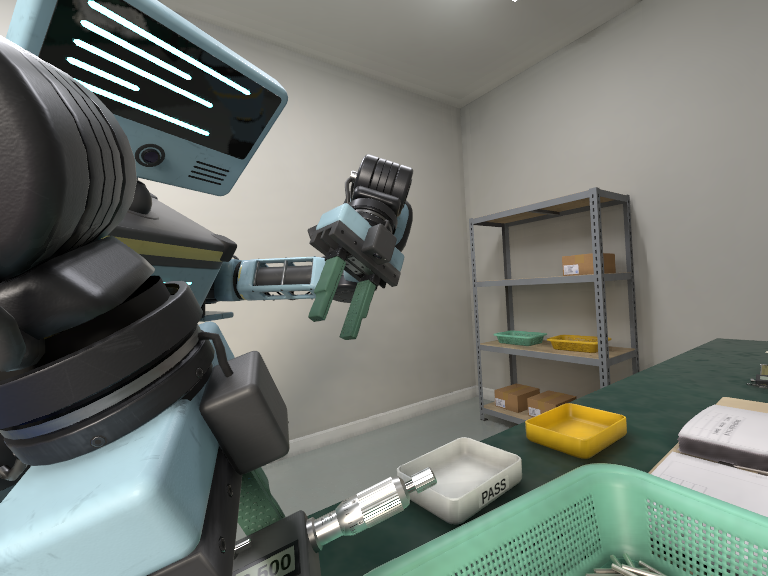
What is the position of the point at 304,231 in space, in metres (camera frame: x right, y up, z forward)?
(-0.521, 0.371, 2.363)

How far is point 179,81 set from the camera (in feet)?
1.53

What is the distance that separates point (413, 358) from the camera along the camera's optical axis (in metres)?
2.85

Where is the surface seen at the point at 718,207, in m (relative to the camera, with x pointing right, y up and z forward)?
(1.727, 0.416, 1.861)

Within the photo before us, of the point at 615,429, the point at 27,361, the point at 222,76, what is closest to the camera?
the point at 27,361

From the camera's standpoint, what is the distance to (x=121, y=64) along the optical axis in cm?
41.5

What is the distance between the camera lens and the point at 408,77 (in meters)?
2.73

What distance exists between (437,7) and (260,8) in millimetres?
991

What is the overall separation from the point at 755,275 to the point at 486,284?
1.36 metres

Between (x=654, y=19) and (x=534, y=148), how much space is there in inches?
35.50

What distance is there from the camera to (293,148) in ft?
7.67

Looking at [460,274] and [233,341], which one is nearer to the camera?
[233,341]

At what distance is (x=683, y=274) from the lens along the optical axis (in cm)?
199.2

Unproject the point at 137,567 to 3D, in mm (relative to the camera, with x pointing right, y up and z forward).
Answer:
(-63, -72, 93)

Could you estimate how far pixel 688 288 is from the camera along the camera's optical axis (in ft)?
6.49

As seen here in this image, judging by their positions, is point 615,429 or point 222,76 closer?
point 222,76

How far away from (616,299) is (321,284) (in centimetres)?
242.8

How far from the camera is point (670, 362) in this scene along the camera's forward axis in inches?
40.68

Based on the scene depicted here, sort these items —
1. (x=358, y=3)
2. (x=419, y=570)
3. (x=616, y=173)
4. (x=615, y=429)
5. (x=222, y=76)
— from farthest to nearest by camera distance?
(x=616, y=173) → (x=358, y=3) → (x=615, y=429) → (x=222, y=76) → (x=419, y=570)

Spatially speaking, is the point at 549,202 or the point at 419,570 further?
the point at 549,202

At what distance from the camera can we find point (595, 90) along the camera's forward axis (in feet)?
7.60

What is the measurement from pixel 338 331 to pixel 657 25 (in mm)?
2613

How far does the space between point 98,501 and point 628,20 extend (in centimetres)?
305.0
